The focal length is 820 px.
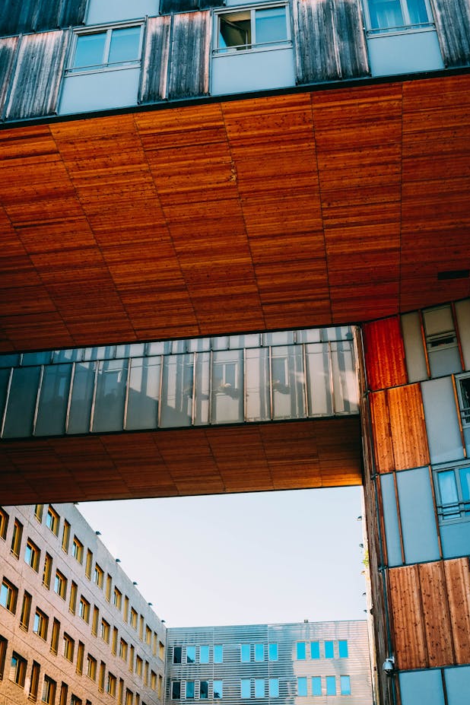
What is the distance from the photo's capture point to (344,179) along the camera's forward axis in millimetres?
17076

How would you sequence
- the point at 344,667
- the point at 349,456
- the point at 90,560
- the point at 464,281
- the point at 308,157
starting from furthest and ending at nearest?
the point at 344,667 > the point at 90,560 > the point at 349,456 > the point at 464,281 > the point at 308,157

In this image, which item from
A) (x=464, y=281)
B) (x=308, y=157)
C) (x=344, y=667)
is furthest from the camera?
(x=344, y=667)

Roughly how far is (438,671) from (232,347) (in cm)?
1157

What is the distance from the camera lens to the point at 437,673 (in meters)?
16.2

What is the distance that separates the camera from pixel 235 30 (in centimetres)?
1758

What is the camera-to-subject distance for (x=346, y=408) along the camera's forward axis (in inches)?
899

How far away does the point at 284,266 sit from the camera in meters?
19.1

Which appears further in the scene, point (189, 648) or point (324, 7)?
point (189, 648)

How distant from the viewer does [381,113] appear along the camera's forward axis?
52.3 feet

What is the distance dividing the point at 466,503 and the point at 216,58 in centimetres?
1078

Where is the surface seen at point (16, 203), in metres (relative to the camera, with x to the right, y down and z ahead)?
(-4.67, -3.18, 17.48)

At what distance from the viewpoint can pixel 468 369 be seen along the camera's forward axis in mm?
19256

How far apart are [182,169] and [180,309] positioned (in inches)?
178

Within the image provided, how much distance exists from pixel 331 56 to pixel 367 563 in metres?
17.1

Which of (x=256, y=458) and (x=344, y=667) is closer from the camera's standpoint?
(x=256, y=458)

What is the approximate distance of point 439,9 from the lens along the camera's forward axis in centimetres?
1685

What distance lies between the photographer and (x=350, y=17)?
17.0m

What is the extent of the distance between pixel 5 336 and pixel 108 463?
583 cm

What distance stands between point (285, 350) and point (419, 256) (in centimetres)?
650

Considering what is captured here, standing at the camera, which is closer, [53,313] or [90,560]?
[53,313]

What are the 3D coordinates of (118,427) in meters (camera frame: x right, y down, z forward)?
(-3.40, 2.19, 23.69)

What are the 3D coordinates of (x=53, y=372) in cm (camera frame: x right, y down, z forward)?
(-557, 61, 2503)
